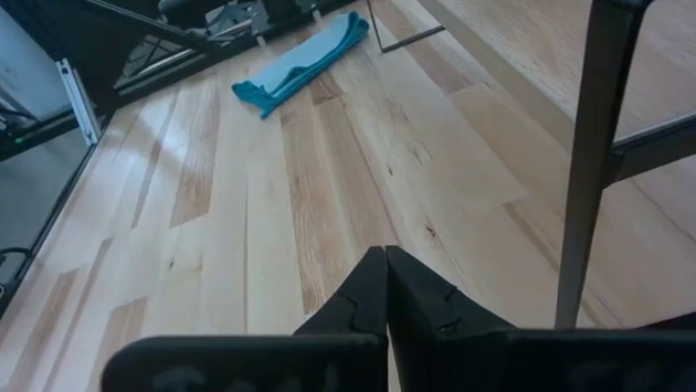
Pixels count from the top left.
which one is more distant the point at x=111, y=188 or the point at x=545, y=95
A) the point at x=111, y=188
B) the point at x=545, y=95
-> A
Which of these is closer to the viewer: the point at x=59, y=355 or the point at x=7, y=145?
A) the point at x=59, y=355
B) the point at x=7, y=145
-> A
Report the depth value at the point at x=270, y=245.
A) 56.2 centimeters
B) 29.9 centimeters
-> B
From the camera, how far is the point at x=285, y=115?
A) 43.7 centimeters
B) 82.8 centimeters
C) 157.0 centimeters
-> A
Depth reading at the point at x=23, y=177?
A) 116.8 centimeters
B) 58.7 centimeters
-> B
